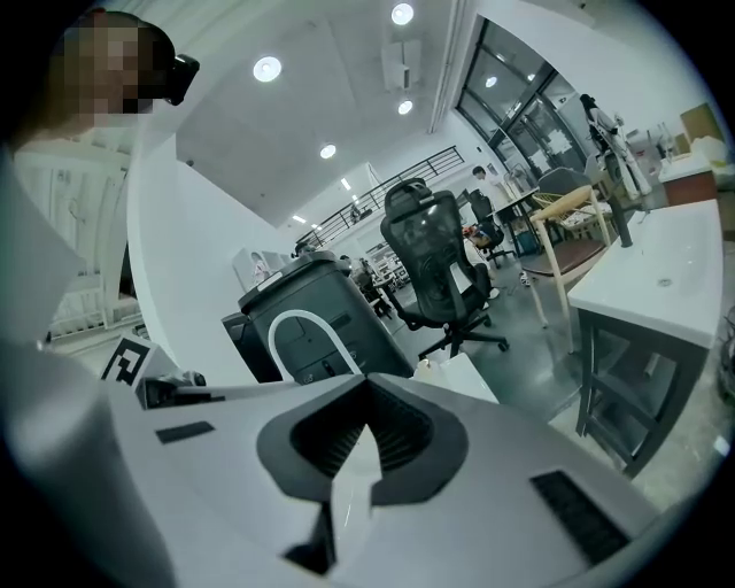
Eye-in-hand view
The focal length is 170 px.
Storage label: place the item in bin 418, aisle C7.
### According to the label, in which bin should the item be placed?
Bin 418

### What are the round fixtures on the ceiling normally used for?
They are normally used to light a room.

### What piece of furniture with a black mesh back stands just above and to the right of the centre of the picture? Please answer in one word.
Chair

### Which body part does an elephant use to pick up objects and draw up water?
An elephant uses its trunk.

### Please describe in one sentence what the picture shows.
The picture is a wide-angle view of a bright indoor workspace with chairs, tables and several people, with a grey and black gripper holding a pale, pointed object in the foreground.

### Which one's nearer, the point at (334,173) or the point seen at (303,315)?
It looks like the point seen at (303,315) is nearer.

